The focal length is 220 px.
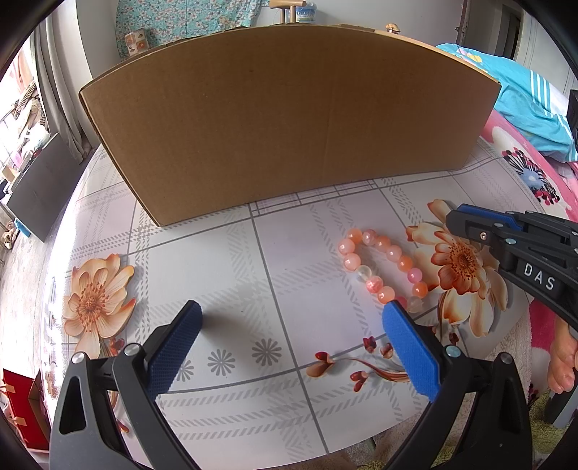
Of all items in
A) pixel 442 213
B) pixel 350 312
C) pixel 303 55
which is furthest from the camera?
pixel 442 213

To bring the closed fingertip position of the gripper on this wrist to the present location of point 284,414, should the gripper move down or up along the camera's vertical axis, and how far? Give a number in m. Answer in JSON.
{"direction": "down", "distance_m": 0.048}

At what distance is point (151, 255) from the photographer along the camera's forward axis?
0.132 meters

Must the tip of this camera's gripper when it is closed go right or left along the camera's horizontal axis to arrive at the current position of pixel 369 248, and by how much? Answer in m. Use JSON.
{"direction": "right", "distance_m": 0.050}

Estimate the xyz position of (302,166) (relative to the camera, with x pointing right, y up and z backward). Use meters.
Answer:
(0.008, 0.048, -0.134)

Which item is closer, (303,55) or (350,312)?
(303,55)

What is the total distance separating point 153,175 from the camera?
105 millimetres

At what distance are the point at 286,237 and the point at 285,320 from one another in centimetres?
5.1

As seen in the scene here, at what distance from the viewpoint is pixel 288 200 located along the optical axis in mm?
153

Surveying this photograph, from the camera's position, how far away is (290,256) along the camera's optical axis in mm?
130

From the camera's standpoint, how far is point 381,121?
11.3cm

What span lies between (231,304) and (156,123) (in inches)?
4.02

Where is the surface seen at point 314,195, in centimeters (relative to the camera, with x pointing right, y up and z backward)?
(1.8, 3.4, -15.4)

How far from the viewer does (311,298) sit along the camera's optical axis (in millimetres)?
117

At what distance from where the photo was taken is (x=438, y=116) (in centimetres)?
11.2

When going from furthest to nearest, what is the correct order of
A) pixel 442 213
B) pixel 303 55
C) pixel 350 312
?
pixel 442 213
pixel 350 312
pixel 303 55

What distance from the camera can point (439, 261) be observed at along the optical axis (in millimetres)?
125

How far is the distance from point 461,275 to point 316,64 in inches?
6.08

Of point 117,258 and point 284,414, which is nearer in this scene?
point 284,414

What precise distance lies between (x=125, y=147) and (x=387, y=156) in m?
0.167

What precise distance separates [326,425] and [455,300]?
4.21 inches

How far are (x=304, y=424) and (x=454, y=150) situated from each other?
0.235 m

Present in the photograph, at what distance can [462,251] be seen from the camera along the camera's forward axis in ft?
0.419

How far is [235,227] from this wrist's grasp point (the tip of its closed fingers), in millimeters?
58

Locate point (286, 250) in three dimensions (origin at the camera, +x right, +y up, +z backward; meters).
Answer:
(-0.002, -0.004, -0.132)

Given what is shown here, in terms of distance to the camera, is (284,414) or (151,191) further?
(151,191)

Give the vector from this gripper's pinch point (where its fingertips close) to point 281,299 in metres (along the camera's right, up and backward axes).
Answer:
(-0.004, 0.005, 0.014)
